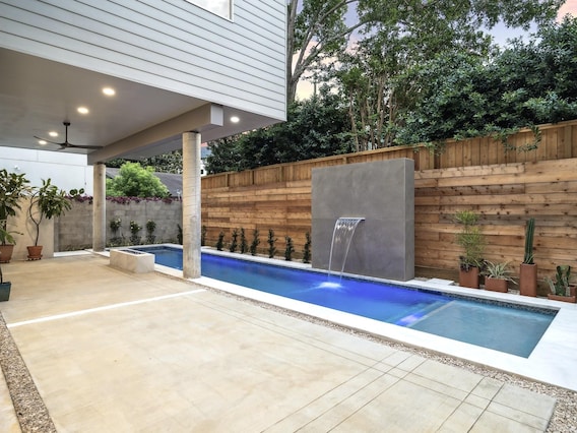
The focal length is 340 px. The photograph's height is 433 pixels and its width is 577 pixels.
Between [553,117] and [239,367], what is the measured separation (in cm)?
560

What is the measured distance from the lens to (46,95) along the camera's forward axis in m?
5.40

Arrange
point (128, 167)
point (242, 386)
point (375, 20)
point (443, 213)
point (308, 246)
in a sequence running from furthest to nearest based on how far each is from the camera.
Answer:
point (128, 167) → point (375, 20) → point (308, 246) → point (443, 213) → point (242, 386)

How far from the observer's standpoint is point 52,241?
937 centimetres

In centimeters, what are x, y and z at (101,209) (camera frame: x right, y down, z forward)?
(-566, -20, 1033)

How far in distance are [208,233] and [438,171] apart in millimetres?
8205

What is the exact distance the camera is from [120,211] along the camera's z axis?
1202 centimetres

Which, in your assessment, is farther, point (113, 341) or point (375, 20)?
point (375, 20)

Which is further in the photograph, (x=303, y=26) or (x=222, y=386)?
(x=303, y=26)

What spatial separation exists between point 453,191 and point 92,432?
5.93 meters

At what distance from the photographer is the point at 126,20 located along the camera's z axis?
4.57 m

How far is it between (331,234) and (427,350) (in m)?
4.18

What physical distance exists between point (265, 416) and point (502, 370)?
1.93 metres

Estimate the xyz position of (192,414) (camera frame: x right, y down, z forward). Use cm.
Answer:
(-60, 124, 214)

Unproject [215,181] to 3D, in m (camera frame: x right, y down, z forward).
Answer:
(-2.50, -1.21, 11.71)

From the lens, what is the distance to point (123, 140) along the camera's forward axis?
855 cm

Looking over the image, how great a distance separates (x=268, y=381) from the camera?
254 cm

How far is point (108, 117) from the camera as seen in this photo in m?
6.62

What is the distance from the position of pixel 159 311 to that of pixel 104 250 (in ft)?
23.9

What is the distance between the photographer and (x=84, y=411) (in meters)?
2.19

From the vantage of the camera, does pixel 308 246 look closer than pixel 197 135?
No

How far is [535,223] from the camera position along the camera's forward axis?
5110mm

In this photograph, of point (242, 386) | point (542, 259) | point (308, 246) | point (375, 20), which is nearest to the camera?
point (242, 386)
